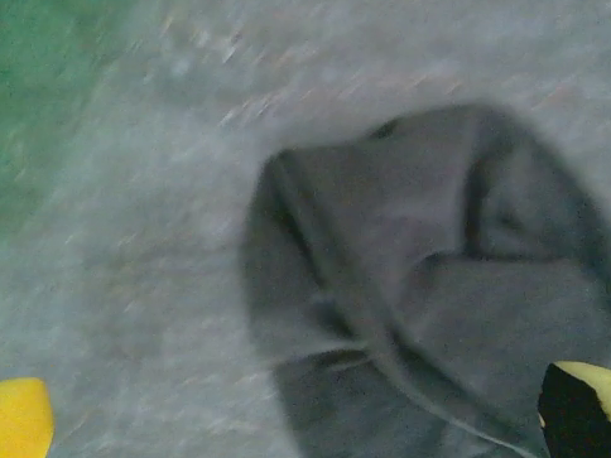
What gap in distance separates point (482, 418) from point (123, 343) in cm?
18.9

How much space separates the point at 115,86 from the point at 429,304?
0.631 ft

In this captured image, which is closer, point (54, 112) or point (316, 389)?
point (54, 112)

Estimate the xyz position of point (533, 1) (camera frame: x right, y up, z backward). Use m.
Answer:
(0.135, 0.135, -0.292)

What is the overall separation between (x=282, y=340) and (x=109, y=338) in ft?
0.277

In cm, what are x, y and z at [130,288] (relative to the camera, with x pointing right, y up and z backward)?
(-8.3, -2.8, -23.5)

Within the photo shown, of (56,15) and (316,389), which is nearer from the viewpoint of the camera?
(56,15)

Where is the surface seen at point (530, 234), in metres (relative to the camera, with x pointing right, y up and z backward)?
(0.128, -0.003, -0.287)

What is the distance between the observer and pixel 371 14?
0.863 feet

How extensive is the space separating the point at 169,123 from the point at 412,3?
148 mm

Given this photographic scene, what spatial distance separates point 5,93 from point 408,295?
0.712 feet

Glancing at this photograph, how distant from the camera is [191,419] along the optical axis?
246mm

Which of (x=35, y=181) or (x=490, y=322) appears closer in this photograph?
(x=35, y=181)

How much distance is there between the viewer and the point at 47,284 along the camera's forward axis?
0.736ft

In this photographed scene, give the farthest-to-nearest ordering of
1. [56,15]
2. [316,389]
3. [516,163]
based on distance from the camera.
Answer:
[516,163] → [316,389] → [56,15]

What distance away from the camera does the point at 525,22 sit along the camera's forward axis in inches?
11.45

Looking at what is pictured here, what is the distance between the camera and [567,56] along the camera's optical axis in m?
0.300

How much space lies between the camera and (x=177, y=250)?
240mm

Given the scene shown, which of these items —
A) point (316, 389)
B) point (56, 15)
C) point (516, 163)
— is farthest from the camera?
point (516, 163)

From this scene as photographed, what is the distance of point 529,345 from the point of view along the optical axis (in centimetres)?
27.6

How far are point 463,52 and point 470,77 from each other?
15mm

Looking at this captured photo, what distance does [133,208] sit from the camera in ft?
0.765

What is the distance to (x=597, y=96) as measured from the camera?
12.10 inches
